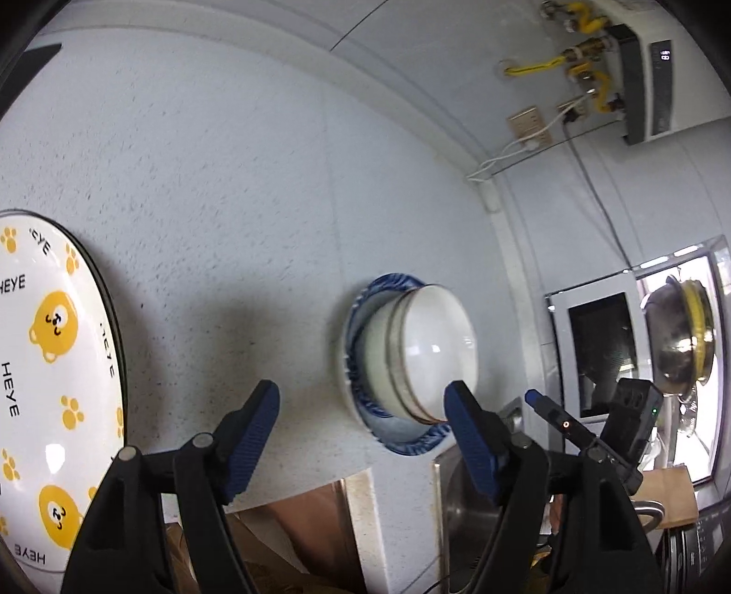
Input: From this vantage point, how far off is the spot at pixel (321, 398)? I need it in centimeters. No need to be exact. Tell me briefly.
Output: 24 cm.
Input: The spot at pixel (151, 131) — depth? I need it in centimeters. No need to be exact. Answer in a sentence.
Output: The spot at pixel (151, 131) sits about 19 cm away.
Input: Estimate how far from the lens the spot at pixel (513, 288) is. I need it in centimeters. No need to be exact. Tell me briefly.
Output: About 62 cm.
Input: Report the depth value at the spot at pixel (307, 519). I need it in centimeters. No need to be exact. Tell me briefly.
Output: 19 cm.
Input: What depth would a depth sensor at the camera report for the spot at pixel (376, 76)? I need it in centimeters. No need to be exact. Tell me briefly.
Output: 37 cm from the camera.
Input: Check which of the spot at pixel (291, 103) and the spot at pixel (332, 308) is farther from the camera. Answer in a sentence.
Output: The spot at pixel (291, 103), it's more distant.
Input: Tell me how far it is between the spot at pixel (321, 398) and the spot at pixel (307, 519). I need it in centimeters. No need to be exact. Tell me briefly.
Output: ~12 cm
